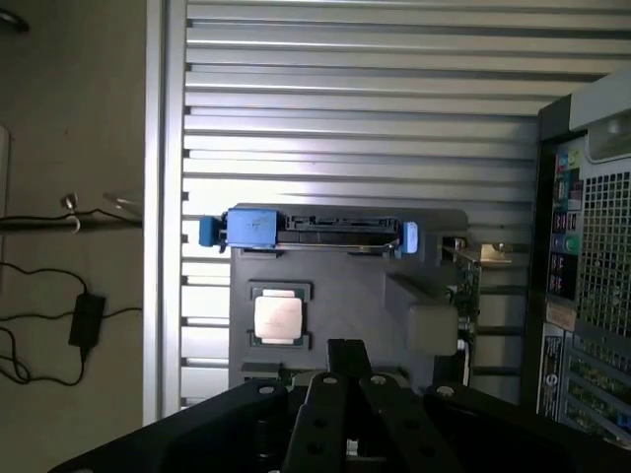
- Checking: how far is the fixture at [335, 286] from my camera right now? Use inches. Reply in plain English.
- The camera sees the fixture at [335, 286] at a depth of 14.0 inches.
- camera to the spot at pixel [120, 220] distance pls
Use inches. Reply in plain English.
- The distance from the camera to the spot at pixel [120, 220] is 47.3 inches.
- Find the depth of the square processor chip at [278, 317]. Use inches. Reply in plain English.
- The distance between the lens and the square processor chip at [278, 317] is 13.6 inches.
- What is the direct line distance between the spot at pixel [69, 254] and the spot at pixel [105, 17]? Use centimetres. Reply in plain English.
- distance from the spot at pixel [69, 254] to the spot at pixel [105, 17] is roughly 74.8 centimetres
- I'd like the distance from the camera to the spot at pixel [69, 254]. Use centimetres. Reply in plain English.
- Relative to the camera, the spot at pixel [69, 254] sits at a depth of 121.3 centimetres.
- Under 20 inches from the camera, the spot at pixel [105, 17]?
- no
